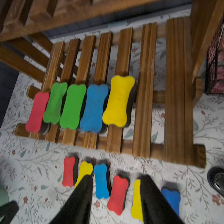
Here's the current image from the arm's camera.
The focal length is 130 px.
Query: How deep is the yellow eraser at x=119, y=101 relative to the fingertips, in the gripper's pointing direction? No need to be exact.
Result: 103 millimeters more.
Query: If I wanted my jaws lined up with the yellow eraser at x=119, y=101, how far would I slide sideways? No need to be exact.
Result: For the yellow eraser at x=119, y=101: 1 millimeter right.
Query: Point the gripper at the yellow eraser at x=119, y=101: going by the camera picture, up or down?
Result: It has to go up to point at the yellow eraser at x=119, y=101.
